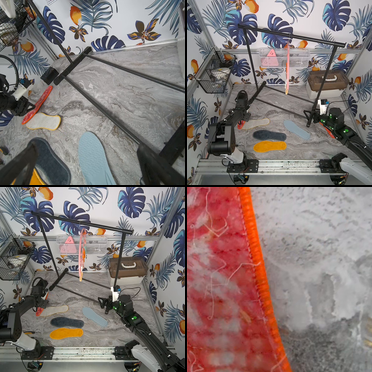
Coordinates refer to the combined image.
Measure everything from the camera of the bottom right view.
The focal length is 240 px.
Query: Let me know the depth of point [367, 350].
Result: 12.5 cm
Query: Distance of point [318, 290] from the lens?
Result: 12.8 cm
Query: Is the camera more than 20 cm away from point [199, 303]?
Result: no
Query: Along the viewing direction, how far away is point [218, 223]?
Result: 13.0 cm
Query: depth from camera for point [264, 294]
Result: 12.7 cm
